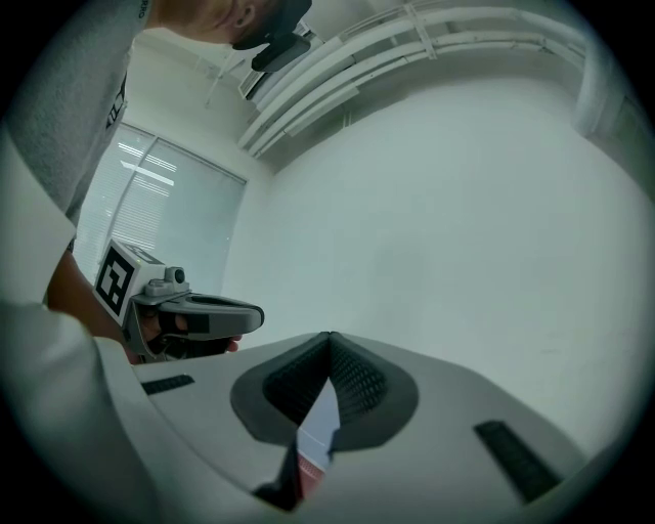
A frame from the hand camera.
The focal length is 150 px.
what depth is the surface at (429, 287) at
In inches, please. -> 20.5 inches
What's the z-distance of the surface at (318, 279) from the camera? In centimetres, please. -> 85.5 centimetres
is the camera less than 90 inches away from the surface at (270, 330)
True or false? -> True
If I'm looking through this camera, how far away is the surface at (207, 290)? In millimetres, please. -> 1182 millimetres
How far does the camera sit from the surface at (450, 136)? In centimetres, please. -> 53.9 centimetres
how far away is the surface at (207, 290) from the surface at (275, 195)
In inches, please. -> 45.0 inches
